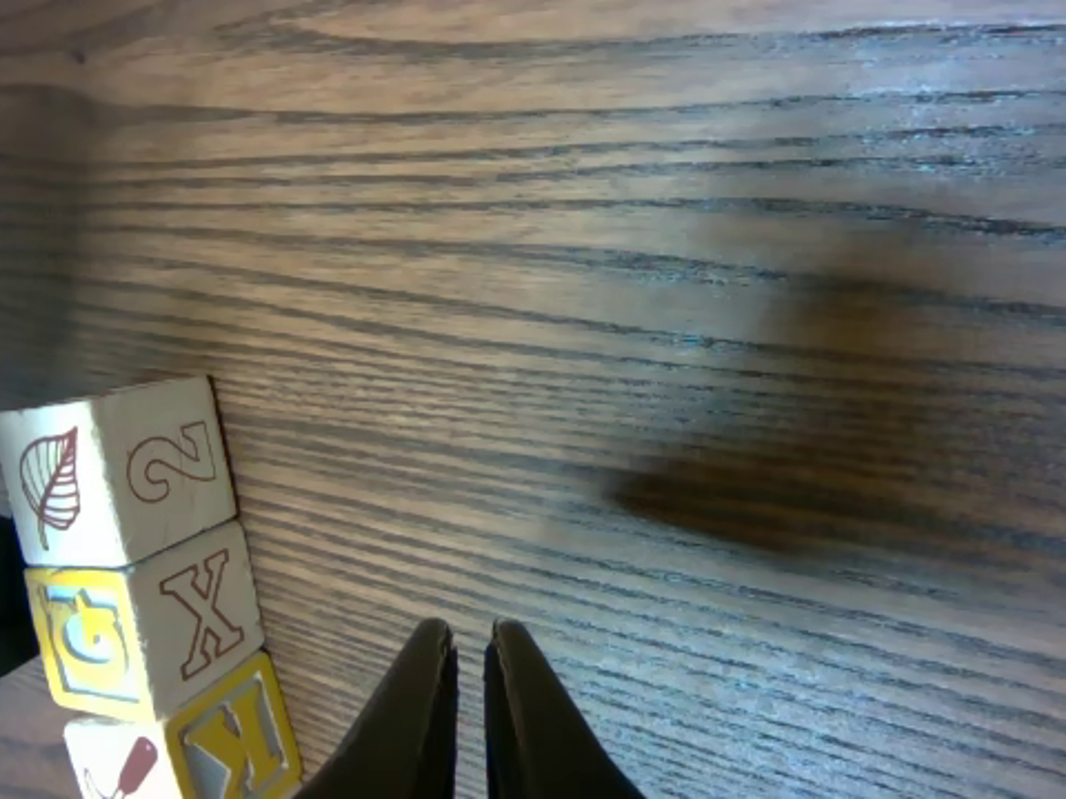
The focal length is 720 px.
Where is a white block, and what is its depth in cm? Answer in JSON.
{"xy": [109, 456], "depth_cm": 12.5}
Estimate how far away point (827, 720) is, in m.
0.11
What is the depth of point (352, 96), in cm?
12.4
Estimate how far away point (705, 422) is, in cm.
10.8
